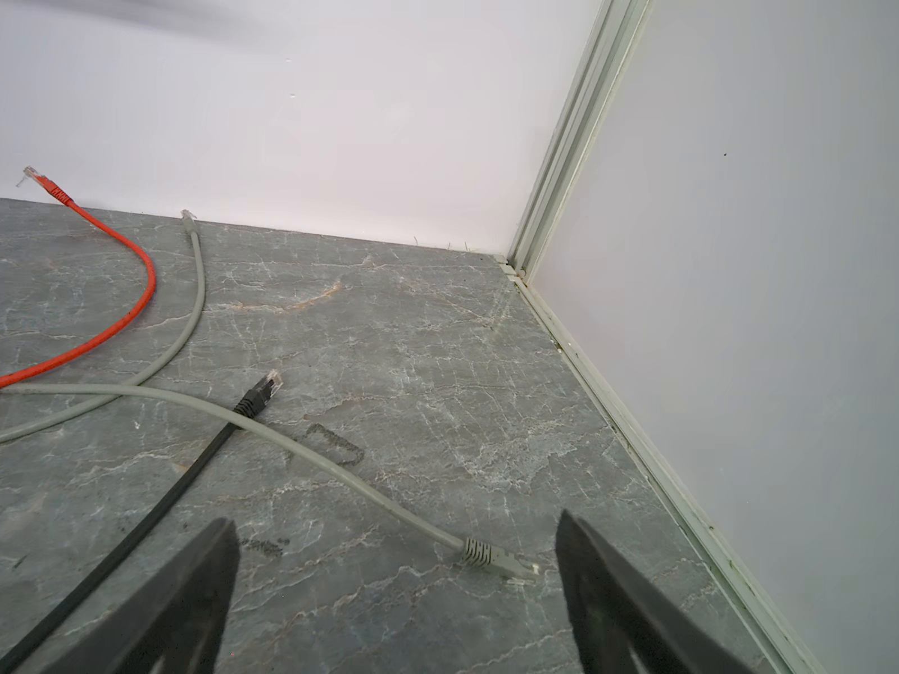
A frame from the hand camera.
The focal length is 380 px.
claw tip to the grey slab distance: 8 inches
